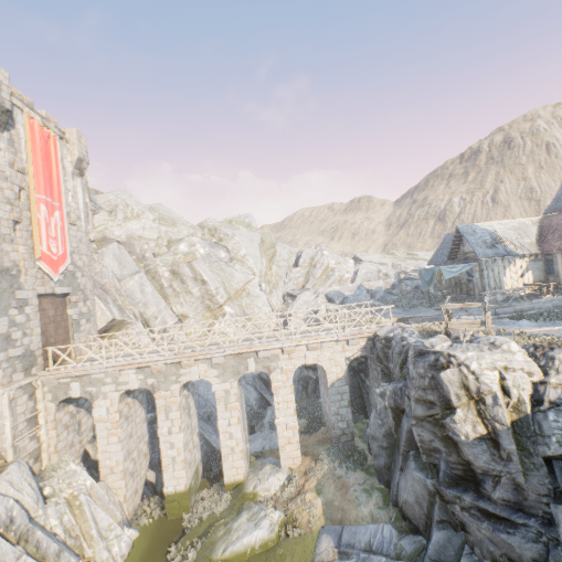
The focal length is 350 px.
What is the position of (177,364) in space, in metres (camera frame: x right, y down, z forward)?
(-5.32, 4.36, 19.08)

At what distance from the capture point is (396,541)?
1306cm

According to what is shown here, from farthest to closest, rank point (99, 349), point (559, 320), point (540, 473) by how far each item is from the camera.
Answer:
point (99, 349) → point (559, 320) → point (540, 473)

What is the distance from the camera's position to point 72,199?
77.8 feet

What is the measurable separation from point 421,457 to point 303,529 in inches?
229

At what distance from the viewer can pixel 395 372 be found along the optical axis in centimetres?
1595

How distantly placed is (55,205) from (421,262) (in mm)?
41044

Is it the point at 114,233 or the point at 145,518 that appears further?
the point at 114,233

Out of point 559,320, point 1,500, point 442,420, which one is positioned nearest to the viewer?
point 442,420

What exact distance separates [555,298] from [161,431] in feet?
84.5

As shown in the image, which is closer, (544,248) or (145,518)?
(145,518)

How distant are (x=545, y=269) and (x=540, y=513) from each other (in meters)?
23.3

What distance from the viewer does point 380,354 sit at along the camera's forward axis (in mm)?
17938

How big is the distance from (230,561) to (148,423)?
12.5 m

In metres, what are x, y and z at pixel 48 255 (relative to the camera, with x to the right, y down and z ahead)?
(-12.49, -1.40, 20.14)

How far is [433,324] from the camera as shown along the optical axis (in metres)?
18.7

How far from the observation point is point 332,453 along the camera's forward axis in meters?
18.5

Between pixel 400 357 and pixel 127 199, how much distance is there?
33373mm

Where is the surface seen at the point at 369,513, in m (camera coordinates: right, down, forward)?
(3.71, 9.63, 14.70)

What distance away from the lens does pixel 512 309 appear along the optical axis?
22.2 meters

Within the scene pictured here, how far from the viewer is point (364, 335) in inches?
755

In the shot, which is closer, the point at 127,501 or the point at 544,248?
the point at 127,501

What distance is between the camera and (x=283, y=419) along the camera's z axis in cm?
1922
